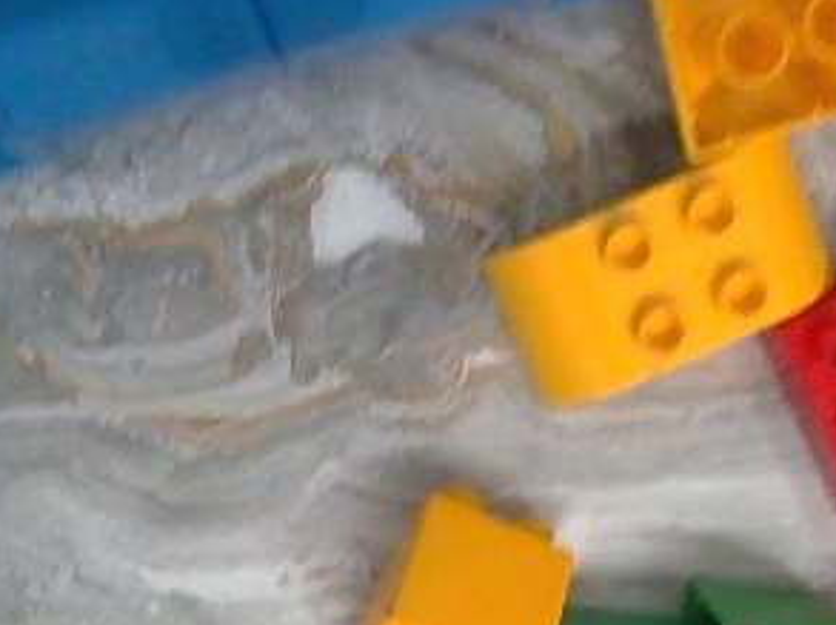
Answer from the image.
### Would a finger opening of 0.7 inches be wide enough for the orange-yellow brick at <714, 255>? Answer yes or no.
no

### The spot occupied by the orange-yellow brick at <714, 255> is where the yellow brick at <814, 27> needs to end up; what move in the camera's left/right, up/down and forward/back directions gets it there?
0.6 inches to the left / 1.5 inches down / 0.2 inches forward

